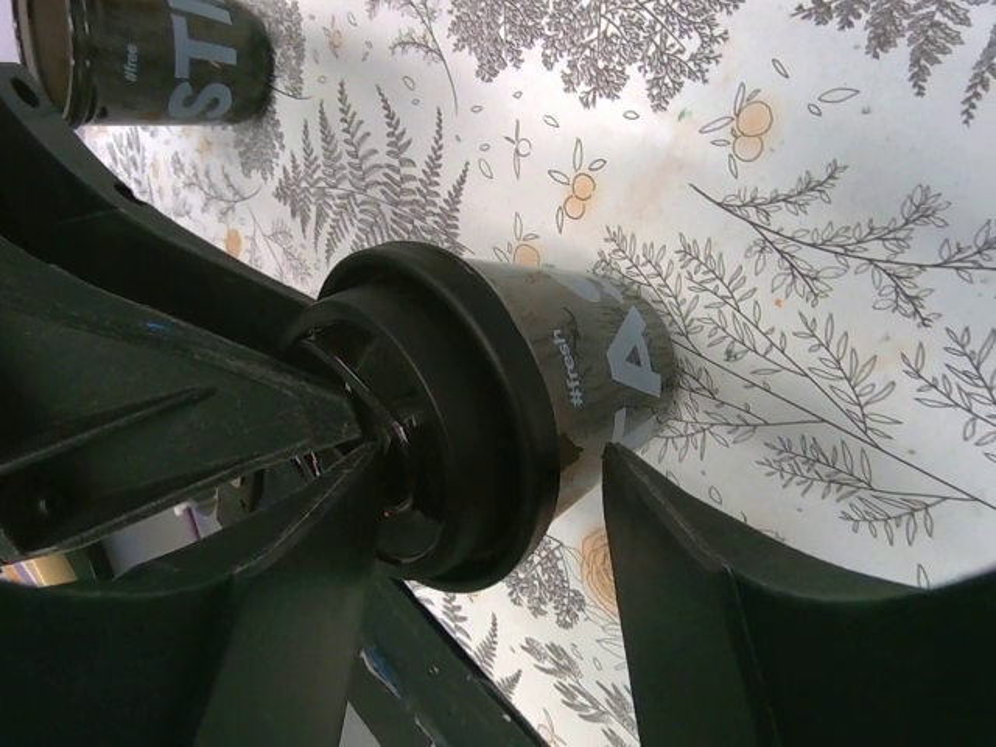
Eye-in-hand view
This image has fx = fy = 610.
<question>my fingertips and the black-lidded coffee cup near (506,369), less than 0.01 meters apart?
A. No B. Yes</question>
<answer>A</answer>
